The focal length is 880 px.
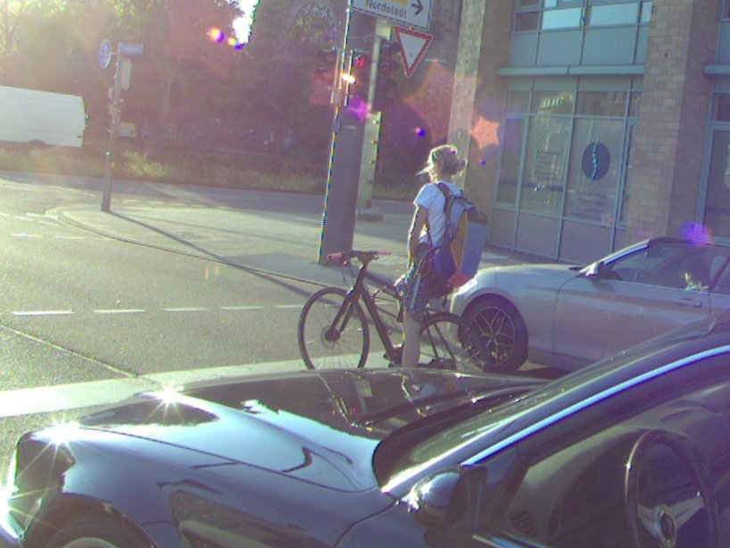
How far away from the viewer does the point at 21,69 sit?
7834 centimetres

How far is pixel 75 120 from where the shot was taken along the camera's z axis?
3926 centimetres

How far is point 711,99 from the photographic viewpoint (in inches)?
541

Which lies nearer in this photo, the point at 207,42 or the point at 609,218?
the point at 609,218

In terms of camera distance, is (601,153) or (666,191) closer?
(666,191)

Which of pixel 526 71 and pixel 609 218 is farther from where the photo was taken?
pixel 526 71

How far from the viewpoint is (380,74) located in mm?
23317

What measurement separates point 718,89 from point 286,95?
45.2m

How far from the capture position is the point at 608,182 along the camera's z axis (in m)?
15.7

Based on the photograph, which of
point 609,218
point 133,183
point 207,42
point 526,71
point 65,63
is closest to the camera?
point 609,218

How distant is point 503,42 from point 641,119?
495 centimetres

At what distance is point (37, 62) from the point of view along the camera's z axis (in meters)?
77.4

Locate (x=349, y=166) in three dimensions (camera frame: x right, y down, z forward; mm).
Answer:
(-1039, -8361, 72875)

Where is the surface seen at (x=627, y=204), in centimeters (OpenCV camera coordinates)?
(477, -118, 1552)

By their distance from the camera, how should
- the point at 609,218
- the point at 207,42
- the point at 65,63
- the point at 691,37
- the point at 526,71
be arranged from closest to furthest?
the point at 691,37 → the point at 609,218 → the point at 526,71 → the point at 207,42 → the point at 65,63

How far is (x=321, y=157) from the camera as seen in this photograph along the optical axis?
71152 mm

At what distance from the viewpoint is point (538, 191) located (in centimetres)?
1749

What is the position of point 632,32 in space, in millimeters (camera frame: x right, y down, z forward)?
(4834, -4204, 15262)

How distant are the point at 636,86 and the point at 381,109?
9.44 metres

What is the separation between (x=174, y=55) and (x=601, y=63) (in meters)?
41.0

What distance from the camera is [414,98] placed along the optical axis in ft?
210

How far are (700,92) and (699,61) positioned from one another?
0.50 metres

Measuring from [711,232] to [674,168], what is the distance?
122 cm
